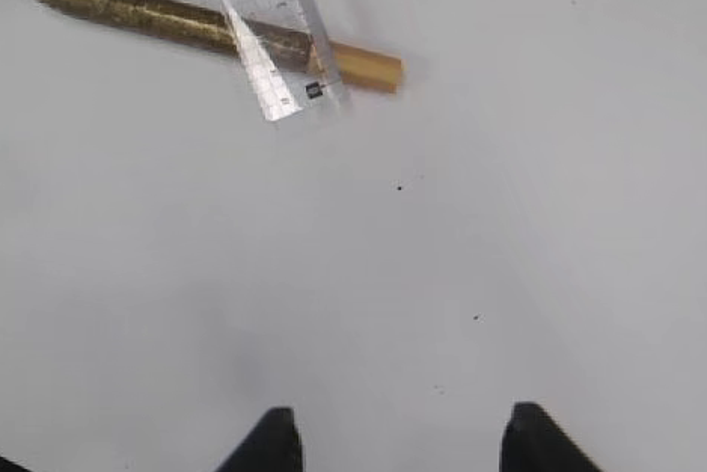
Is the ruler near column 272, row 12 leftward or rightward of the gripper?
left
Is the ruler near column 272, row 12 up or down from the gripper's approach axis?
Up.
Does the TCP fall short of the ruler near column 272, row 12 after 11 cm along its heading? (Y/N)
Y.
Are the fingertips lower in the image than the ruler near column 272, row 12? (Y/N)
Y.
